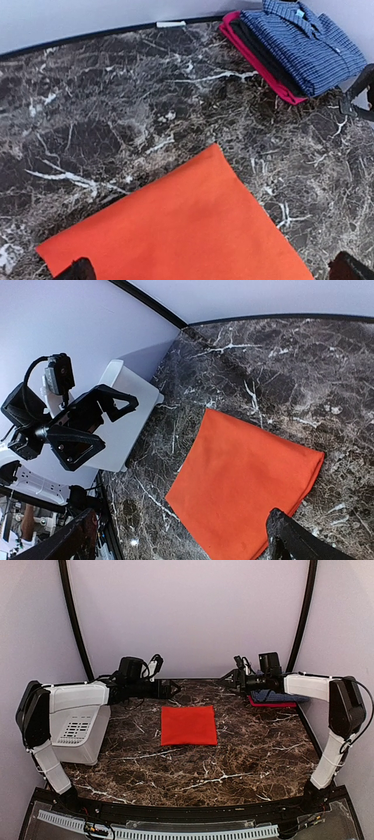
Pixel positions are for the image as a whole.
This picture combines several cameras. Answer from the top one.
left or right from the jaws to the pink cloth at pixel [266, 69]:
right
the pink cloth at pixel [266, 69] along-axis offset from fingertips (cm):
43
